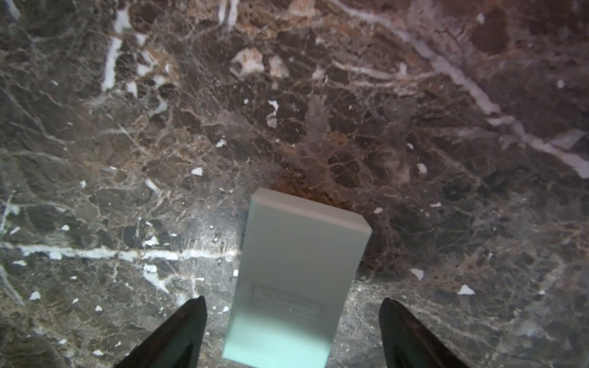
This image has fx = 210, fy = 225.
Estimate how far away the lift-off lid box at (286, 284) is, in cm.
9.3
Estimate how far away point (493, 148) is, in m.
0.101
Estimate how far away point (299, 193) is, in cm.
11.3
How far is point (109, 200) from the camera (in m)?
0.122
